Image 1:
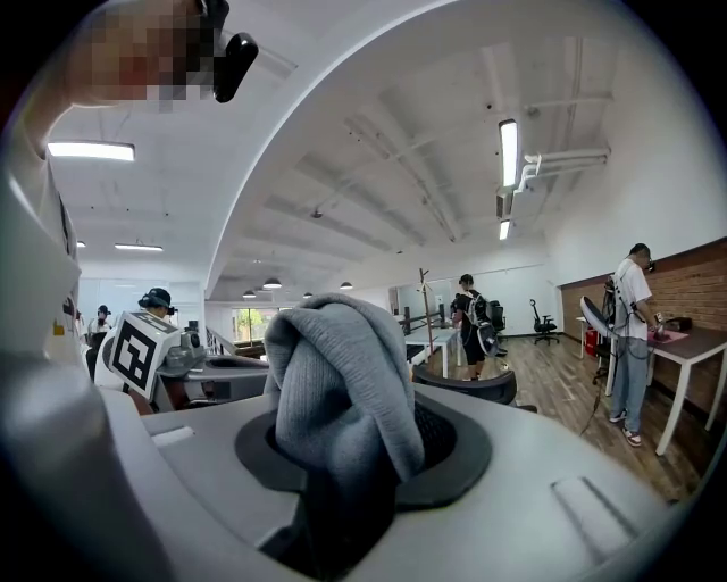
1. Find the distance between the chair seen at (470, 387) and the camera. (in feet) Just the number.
1.3
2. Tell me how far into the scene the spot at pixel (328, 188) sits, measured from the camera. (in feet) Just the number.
9.7
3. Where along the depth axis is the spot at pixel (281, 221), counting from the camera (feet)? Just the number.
13.3
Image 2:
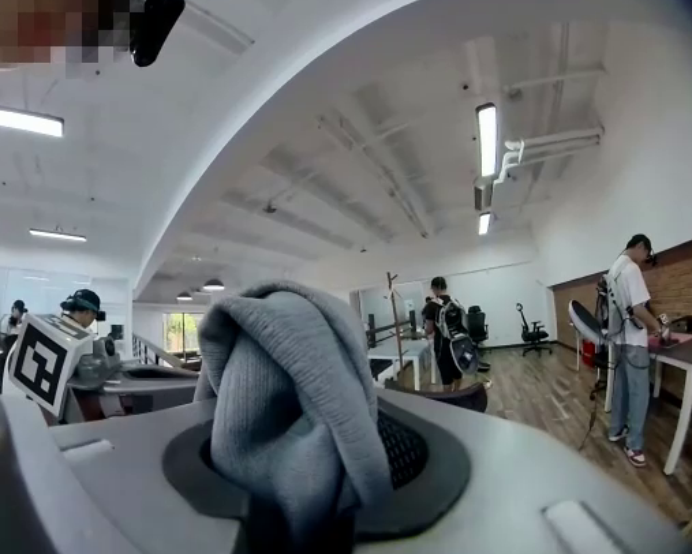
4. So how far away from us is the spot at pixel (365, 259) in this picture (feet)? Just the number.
24.1
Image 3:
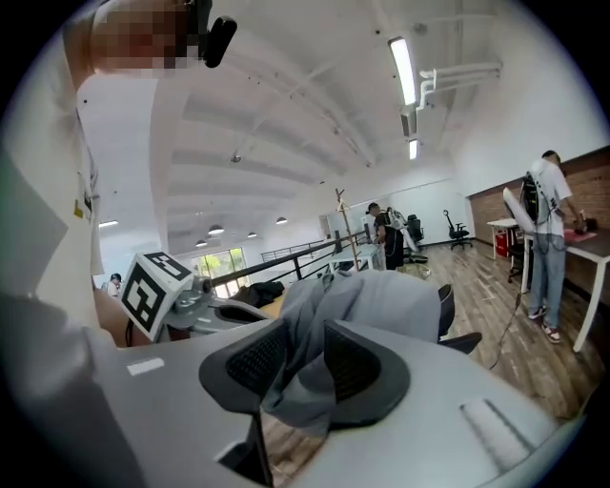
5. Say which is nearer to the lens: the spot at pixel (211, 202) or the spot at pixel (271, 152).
spot at pixel (271, 152)
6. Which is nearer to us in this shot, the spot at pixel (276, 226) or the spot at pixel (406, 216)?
spot at pixel (406, 216)
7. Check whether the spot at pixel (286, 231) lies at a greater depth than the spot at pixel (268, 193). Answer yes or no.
yes
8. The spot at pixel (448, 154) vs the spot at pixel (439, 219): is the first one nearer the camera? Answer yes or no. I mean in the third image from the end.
yes
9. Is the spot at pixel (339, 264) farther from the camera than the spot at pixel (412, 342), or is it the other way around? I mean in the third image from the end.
spot at pixel (339, 264)
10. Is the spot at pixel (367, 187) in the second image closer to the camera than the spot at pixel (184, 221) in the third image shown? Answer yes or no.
yes
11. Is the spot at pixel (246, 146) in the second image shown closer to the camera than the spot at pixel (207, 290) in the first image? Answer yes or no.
yes
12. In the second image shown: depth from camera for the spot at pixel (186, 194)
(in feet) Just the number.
3.9
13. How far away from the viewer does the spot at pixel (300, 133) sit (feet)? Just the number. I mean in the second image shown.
7.8
